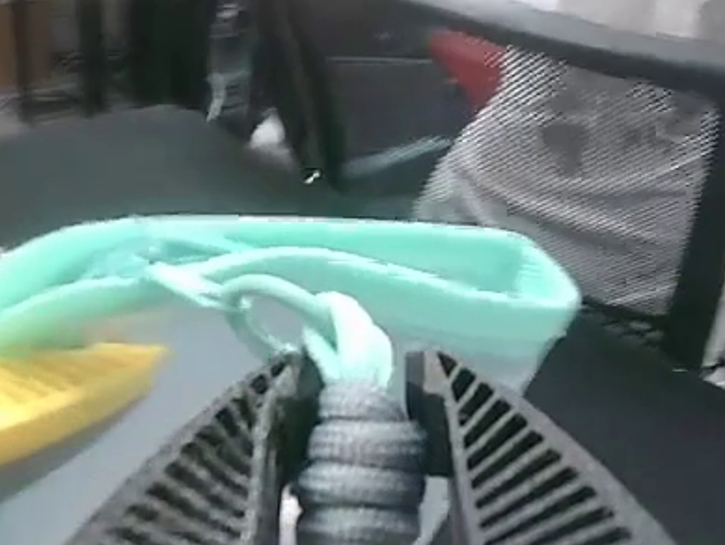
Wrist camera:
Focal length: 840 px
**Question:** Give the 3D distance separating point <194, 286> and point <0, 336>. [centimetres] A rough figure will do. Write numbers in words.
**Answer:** Four centimetres

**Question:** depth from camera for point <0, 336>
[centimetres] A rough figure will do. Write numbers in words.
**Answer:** Seventeen centimetres

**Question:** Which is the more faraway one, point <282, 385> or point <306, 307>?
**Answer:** Point <306, 307>

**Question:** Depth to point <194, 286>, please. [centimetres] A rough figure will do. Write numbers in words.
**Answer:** Sixteen centimetres

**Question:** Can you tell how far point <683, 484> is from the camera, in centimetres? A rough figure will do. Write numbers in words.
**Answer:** Forty-two centimetres

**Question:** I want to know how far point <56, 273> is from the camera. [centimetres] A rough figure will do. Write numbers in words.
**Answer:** Seventeen centimetres

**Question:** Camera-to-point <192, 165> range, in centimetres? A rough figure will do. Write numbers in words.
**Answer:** Seventy-three centimetres

